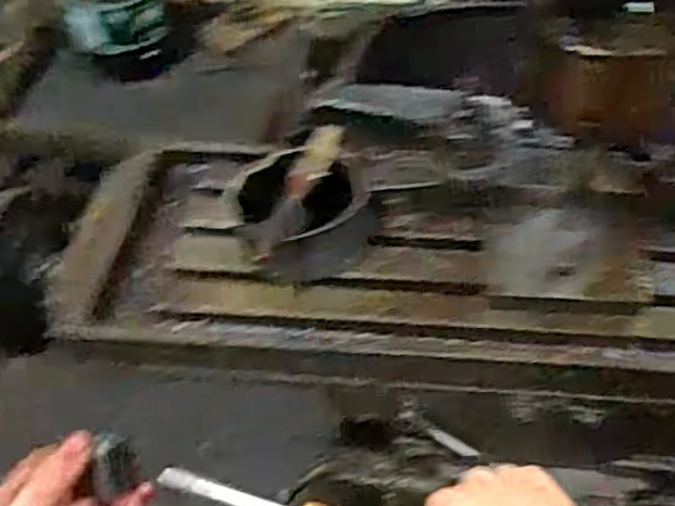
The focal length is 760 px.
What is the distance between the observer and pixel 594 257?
62.3 centimetres

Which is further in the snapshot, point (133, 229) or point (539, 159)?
point (133, 229)

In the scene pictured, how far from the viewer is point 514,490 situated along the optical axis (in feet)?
1.19

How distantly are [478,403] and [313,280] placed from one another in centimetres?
17.5

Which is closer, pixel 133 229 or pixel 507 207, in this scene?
pixel 507 207

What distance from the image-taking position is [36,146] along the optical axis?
1767 mm

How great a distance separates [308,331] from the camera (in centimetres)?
62.9

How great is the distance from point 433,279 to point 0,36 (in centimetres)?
153.1

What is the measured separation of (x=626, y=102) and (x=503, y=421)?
0.29m

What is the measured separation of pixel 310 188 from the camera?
632mm

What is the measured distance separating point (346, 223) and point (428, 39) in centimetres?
38.3

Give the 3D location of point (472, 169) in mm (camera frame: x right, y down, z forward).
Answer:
(116, -68, 640)

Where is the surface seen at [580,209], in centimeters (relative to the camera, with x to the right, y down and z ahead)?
(20.6, -3.6, 62.8)

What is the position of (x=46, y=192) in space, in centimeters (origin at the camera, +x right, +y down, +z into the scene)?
(-63.1, -12.5, 179.7)

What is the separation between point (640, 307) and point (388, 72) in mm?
476

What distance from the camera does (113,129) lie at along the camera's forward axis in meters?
1.92

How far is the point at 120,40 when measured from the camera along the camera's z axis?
157.2 cm

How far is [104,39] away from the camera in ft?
5.24

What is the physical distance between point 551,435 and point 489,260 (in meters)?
0.16

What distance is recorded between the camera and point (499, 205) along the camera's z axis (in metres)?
0.63
